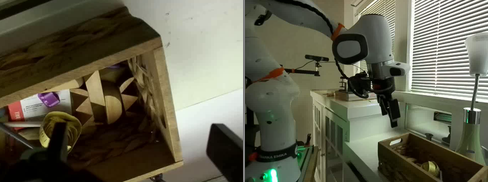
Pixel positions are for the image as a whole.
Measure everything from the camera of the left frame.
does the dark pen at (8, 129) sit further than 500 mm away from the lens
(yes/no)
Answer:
No.
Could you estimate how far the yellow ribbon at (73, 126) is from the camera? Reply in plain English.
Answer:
About 386 mm from the camera.
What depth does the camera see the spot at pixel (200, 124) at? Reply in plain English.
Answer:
That's 508 mm.
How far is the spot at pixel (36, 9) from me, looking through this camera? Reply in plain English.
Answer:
Depth: 310 mm.
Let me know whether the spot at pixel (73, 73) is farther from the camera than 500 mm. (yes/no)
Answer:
No.
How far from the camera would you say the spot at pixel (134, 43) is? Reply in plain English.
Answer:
That's 250 mm.
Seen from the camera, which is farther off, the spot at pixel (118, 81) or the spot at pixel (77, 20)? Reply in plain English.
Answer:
Looks like the spot at pixel (118, 81).
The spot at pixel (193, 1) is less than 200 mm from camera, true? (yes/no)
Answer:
No.
